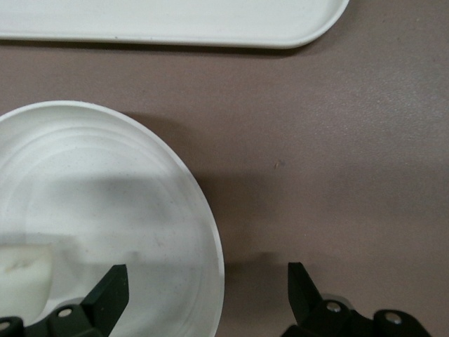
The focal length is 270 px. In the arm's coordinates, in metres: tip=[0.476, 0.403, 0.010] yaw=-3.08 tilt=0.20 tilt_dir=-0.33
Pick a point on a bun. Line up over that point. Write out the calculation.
Bun: at (24, 274)
Where the gripper would land: (208, 268)
Error right in the picture: about -0.130 m
Error up in the picture: about -0.012 m
Picture right, in the arm's axes = (cos(yaw), sin(yaw)) = (cos(-3.08), sin(-3.08)) = (-0.998, -0.062)
Picture up, in the arm's axes = (-sin(yaw), cos(yaw)) = (0.062, -0.998)
Move = error right * picture right + error up * picture up = -0.130 * (-0.998, -0.062) + (-0.012) * (0.062, -0.998) = (0.129, 0.020) m
New position = tip + move = (0.476, 0.403) + (0.129, 0.020) = (0.605, 0.423) m
Length of the move = sqrt(0.129^2 + 0.020^2) = 0.131 m
Lined up before the move (within 0.02 m)? 0.131 >= 0.02, so no
